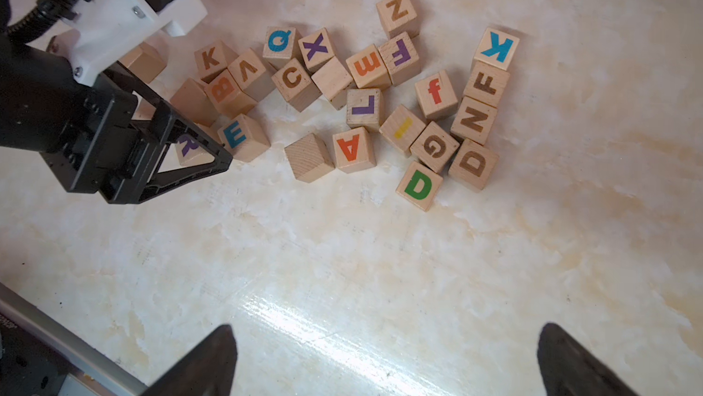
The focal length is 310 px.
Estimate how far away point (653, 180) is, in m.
0.26
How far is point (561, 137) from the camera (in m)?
0.27
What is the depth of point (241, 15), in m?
0.34
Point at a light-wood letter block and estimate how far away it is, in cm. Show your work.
Pixel: (312, 164)
Edges: (291, 166), (327, 150)
Size in the image = √((327 − 291)² + (166 − 150)²) = 39 px
True size ≈ 3.4 cm
Depth = focal length × true size ÷ size in the image = 310 × 3.4 ÷ 39 = 27.0 cm
